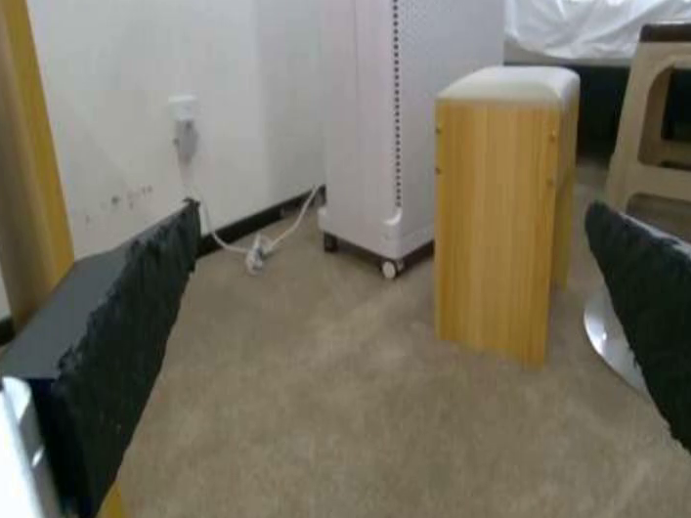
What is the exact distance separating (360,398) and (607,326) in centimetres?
56.0

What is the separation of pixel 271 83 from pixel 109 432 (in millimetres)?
1546

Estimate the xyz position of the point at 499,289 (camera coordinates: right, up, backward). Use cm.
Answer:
(31.0, -4.6, -94.7)

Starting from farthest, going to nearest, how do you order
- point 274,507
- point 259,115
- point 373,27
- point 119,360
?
point 259,115, point 373,27, point 274,507, point 119,360

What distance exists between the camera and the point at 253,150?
5.115 feet

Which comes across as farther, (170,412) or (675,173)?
(675,173)

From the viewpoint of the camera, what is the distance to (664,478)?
0.71 metres

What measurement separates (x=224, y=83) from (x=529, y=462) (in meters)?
1.14

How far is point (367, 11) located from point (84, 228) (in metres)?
0.84

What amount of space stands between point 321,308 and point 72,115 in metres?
0.71

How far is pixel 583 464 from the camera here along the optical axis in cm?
74.9

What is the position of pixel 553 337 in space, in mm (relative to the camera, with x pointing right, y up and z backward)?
(452, -127, -1026)

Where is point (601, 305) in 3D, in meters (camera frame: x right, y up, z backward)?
(0.597, -0.081, -1.094)

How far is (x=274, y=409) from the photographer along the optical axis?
90.3 centimetres

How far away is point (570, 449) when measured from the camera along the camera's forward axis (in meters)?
0.78

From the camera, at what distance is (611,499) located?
694 millimetres

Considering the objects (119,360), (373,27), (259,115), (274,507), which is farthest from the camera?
(259,115)

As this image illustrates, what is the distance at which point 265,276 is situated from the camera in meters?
1.36

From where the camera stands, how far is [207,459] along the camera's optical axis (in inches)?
31.85

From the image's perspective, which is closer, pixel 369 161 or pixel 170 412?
pixel 170 412

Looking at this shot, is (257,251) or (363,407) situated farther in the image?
(257,251)

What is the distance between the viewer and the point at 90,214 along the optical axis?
1.25m

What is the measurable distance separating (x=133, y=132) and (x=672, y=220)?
5.229 feet
